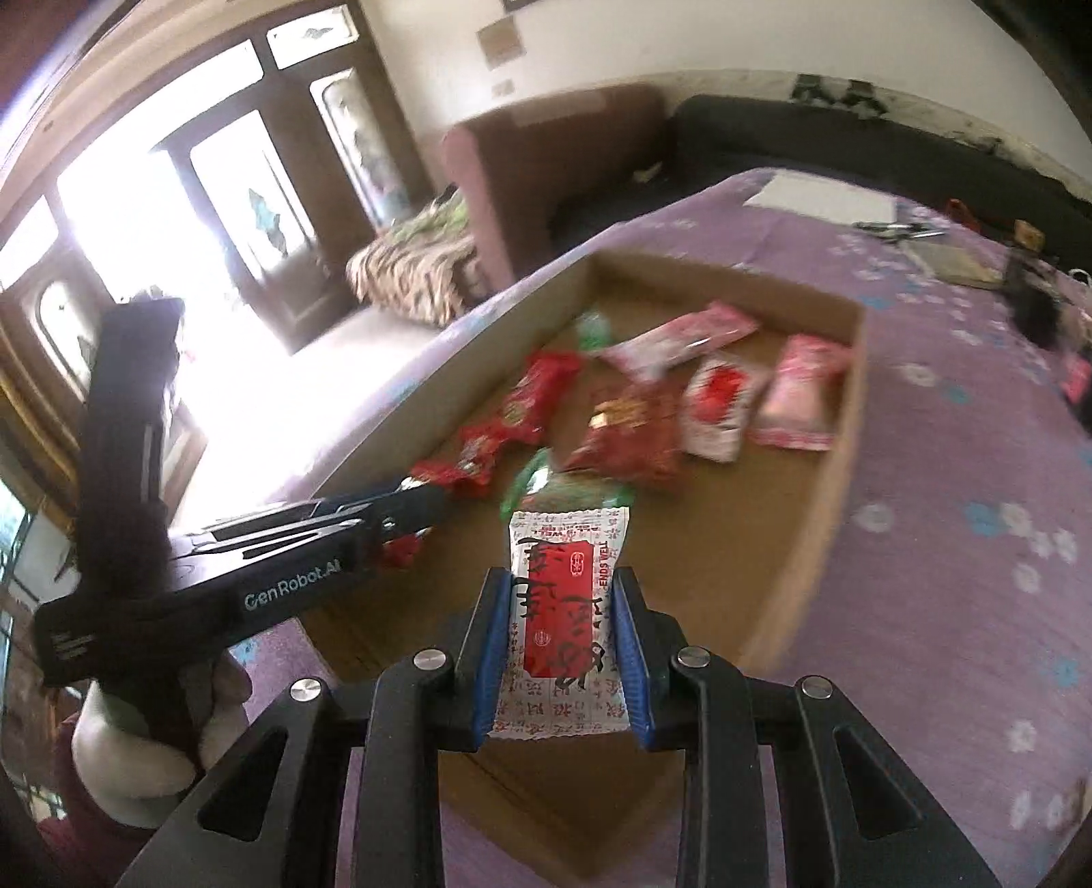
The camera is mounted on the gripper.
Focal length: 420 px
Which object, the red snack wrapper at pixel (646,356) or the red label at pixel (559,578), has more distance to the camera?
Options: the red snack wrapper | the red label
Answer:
the red snack wrapper
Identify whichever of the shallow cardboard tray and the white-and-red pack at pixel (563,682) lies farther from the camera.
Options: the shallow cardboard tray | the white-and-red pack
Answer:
the shallow cardboard tray
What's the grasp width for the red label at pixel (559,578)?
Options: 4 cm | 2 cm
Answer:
2 cm
